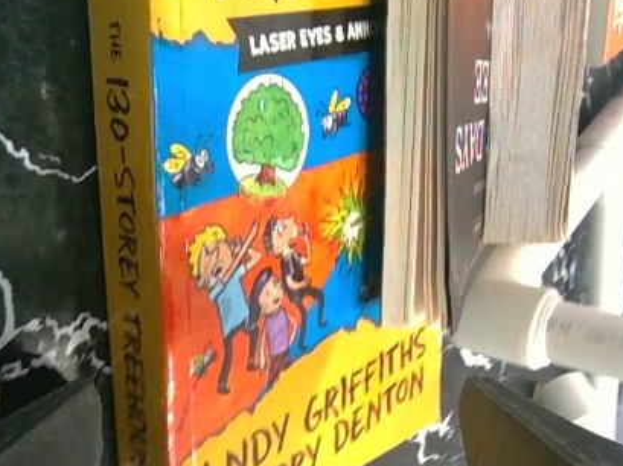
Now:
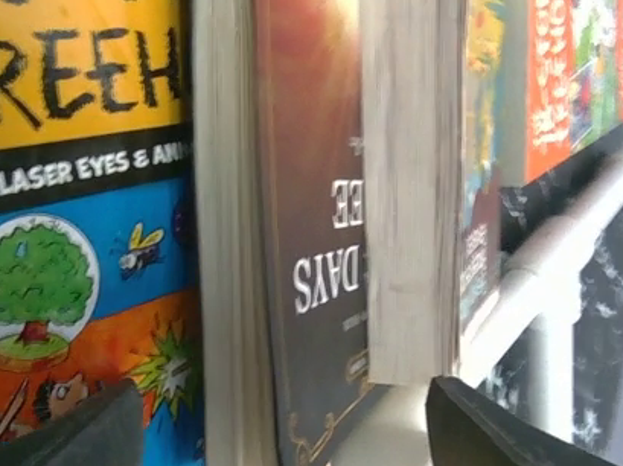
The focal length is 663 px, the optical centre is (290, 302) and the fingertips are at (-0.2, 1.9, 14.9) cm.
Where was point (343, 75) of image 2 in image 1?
out of view
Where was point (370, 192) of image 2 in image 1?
[496, 72]
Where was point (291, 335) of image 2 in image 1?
[452, 191]
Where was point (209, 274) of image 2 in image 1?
[393, 138]
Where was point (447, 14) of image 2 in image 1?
out of view
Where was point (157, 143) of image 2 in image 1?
[349, 21]
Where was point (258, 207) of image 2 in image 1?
[440, 80]
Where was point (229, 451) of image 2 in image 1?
[402, 285]
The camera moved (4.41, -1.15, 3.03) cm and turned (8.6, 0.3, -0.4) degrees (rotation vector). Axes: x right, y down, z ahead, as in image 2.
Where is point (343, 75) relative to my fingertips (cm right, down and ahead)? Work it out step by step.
In image 1: out of view, so can't triangulate
Estimated depth ≈ 17.9 cm
Right of the camera = (x - centre x) × depth / focal length = (343 - 290) × 17.9 / 663 = 1.4 cm
Down from the camera = (y - centre y) × depth / focal length = (75 - 302) × 17.9 / 663 = -6.1 cm
Offset = (right, down, depth) - fingertips = (1.4, -6.1, 17.9) - (-0.2, 1.9, 14.9) = (1.6, -8.0, 3.0) cm
Between the fingers? no
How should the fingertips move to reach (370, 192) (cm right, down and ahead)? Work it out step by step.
In image 1: (496, 72)
Lens distortion: small
Without the rotation = (496, 72) rotated by (-8.6, -0.3, 0.4) degrees = (485, 180)
Shift in x = 485 - 370 = 115 px
Pixels from centre = 485 - 290 = 195 px
Depth = (focal length × move right - pixels from centre × move ahead) / shift = (663 × 4.41 - 195 × 3.03) / 115 = (2923.83 - 590.85) / 115 = 2332.98 / 115 = 20.3 cm
Right of the camera = (x - centre x) × depth / focal length = (370 - 290) × 20.3 / 663 = 2.4 cm
Down from the camera = (y - centre y) × depth / focal length = (192 - 302) × 20.3 / 663 = -3.4 cm
Offset = (right, down, depth) - fingertips = (2.4, -3.4, 20.3) - (-0.2, 1.9, 14.9) = (2.6, -5.3, 5.4) cm
Between the fingers? no
